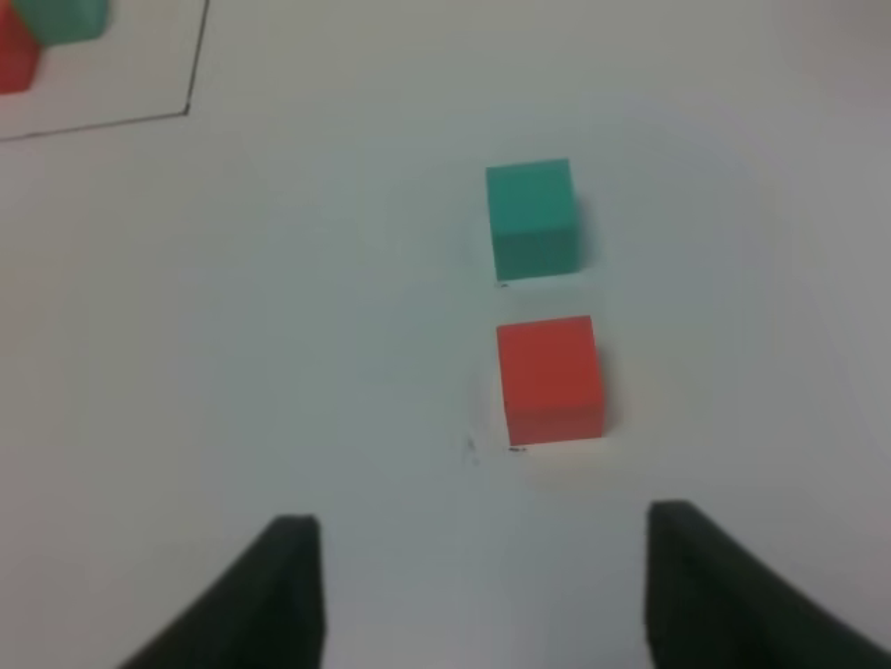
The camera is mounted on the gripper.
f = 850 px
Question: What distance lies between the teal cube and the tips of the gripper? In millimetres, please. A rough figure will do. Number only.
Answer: 276

